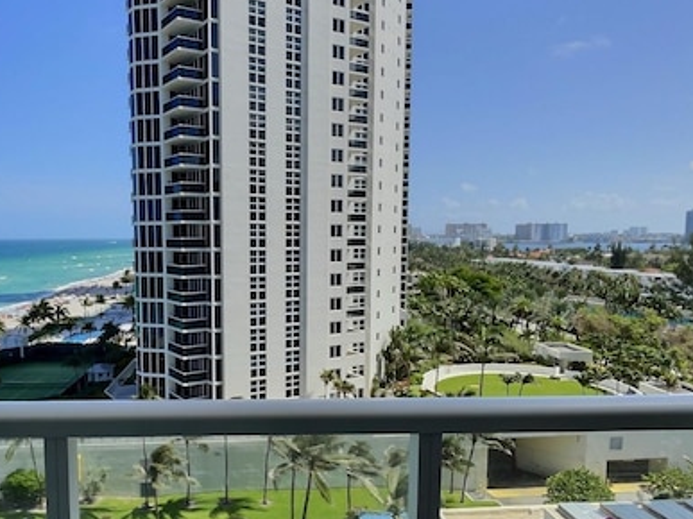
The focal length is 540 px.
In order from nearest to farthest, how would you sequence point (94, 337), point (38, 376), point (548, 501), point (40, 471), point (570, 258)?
1. point (40, 471)
2. point (548, 501)
3. point (570, 258)
4. point (38, 376)
5. point (94, 337)

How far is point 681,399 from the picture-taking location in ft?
5.01

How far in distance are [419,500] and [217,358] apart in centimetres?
864

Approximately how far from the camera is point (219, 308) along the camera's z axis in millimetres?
9681

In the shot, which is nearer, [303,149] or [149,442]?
[149,442]

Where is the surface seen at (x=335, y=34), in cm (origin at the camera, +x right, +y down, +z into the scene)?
(-33, -497, 1240)

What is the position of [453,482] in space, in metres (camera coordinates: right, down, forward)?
(0.27, 0.59, 1.45)

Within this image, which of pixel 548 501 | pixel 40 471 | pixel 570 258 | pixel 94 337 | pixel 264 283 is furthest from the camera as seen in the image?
pixel 264 283

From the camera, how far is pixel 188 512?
1.36m

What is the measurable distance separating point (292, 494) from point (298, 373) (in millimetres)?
9388

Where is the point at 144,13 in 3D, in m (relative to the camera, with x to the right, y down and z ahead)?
(-4.32, -5.21, 11.19)

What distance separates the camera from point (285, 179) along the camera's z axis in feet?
39.0

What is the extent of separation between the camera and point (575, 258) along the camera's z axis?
4.43 metres

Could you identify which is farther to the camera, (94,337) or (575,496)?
(94,337)

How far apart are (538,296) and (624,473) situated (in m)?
3.61

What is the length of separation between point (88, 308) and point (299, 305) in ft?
14.0

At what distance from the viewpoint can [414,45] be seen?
11.7 metres

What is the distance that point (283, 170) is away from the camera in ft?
39.2

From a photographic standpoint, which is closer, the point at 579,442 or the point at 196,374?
the point at 579,442

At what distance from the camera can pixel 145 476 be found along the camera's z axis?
1318 millimetres

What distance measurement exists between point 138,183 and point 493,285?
7.94m

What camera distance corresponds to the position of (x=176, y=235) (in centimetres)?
1020

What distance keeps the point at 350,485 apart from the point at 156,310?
7883 mm
